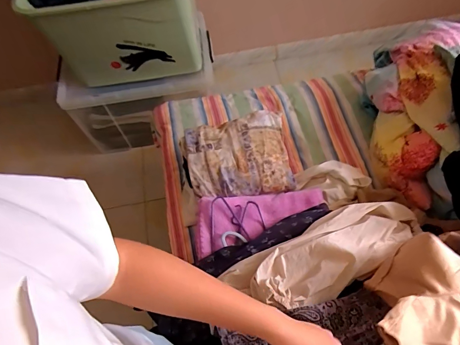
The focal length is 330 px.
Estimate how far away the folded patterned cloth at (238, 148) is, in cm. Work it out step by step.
Endpoints: (187, 173), (287, 151)
Real size: about 28.4 cm
Apparent size = sqrt((287 - 187)^2 + (173 - 151)^2) = 102 px
Depth = focal length * real size / apparent size = 330 * 28.4 / 102 = 91.9 cm
